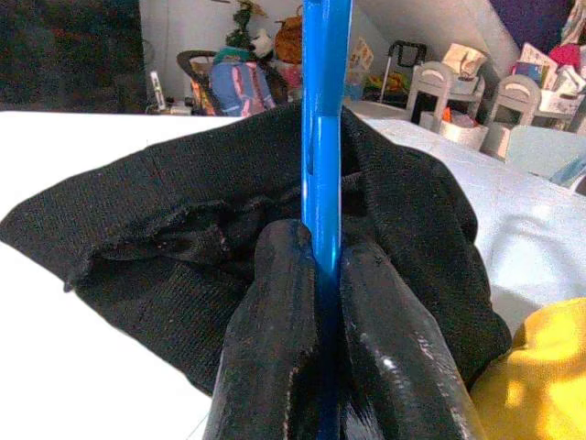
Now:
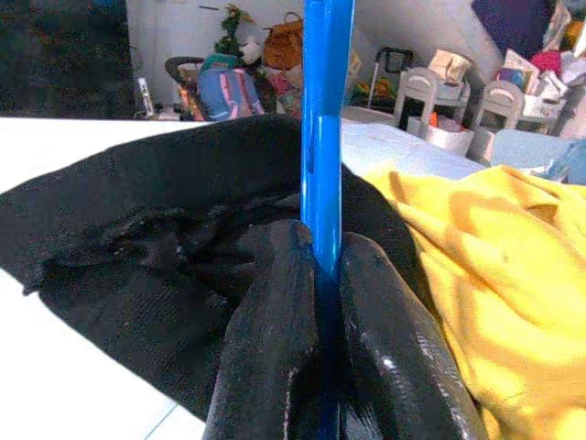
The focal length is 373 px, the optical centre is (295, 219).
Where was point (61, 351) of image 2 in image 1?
[100, 347]
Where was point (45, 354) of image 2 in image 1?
[84, 349]
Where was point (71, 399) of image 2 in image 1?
[114, 396]
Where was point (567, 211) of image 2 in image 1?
out of view
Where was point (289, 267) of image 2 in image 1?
on the gripper
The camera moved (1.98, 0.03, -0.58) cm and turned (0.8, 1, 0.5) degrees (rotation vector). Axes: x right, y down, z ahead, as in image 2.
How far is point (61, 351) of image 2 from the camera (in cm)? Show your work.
Match in image 1: (100, 347)
Lens distortion: small
Without the rotation = (100, 347) rotated by (-0.8, -1, -0.5) degrees = (92, 356)
Disparity in x = 92 − 61 = 31 px
Pixels from centre = 92 − 295 = -203 px
Depth = (focal length × move right − pixels from centre × move ahead) / disparity = (373 × 1.98 − (-203) × (-0.58)) / 31 = (738.54 − 117.74) / 31 = 620.8 / 31 = 20.0 cm
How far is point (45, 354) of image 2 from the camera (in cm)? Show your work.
Match in image 1: (84, 349)
Lens distortion: small
Without the rotation = (84, 349) rotated by (-0.8, -1, -0.5) degrees = (75, 358)
Disparity in x = 75 − 45 = 30 px
Pixels from centre = 75 − 295 = -220 px
Depth = (focal length × move right − pixels from centre × move ahead) / disparity = (373 × 1.98 − (-220) × (-0.58)) / 30 = (738.54 − 127.6) / 30 = 610.94 / 30 = 20.4 cm
